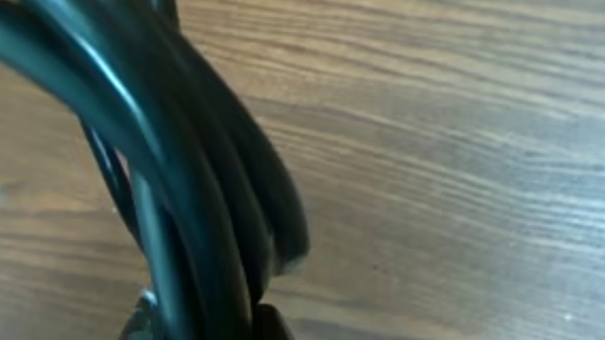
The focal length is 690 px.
The estimated depth of the spot at (18,22) from the camera is 2.7 inches.
The estimated depth of the spot at (119,281) from the camera is 16.4 inches.
The estimated depth of the spot at (158,330) from the camera is 3.1 inches.
The estimated depth of the spot at (281,56) from the camera is 15.9 inches.
